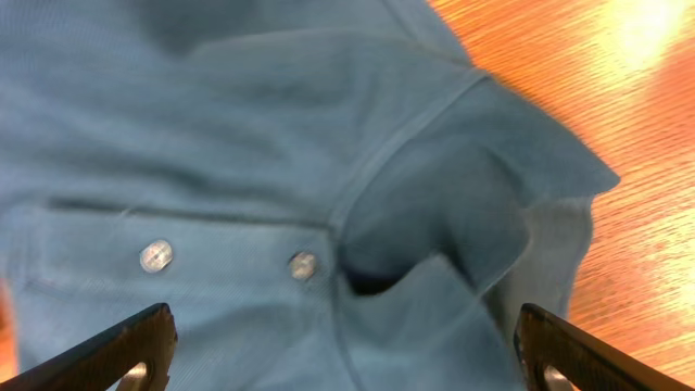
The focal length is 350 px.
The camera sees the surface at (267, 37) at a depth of 187 millimeters.
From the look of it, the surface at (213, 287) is 196 millimeters from the camera.
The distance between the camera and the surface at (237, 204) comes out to 201 millimeters.
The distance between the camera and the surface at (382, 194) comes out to 198 millimeters.
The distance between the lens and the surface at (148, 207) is 201 millimeters.
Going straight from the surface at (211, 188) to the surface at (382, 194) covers 98 millimeters.
